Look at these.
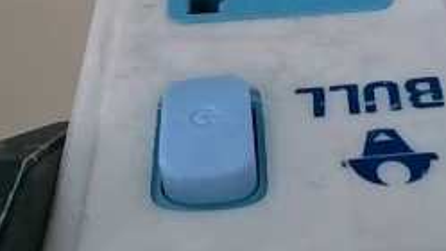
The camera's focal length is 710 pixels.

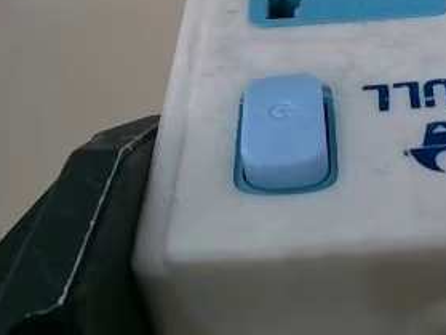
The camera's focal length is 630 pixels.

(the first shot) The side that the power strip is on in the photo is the right.
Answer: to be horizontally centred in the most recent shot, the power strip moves left.
